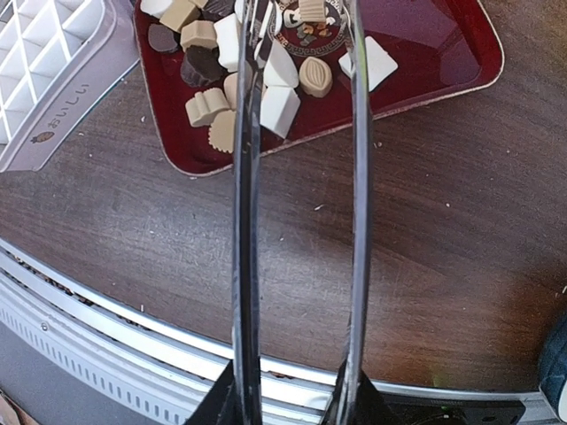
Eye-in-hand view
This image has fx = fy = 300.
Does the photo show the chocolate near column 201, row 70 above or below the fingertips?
above

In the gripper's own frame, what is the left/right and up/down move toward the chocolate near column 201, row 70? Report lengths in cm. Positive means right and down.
(-5.6, -9.9)

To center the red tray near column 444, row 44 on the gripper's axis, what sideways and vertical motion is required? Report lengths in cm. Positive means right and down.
(+10.7, -12.5)

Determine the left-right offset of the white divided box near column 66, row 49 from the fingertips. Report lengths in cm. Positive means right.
-16.0

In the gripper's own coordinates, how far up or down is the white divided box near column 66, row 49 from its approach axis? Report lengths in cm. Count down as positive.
-13.1

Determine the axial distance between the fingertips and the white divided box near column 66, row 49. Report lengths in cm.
12.2

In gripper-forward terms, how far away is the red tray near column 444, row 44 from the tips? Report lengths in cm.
13.8

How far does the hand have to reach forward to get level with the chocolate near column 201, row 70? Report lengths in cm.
12.7

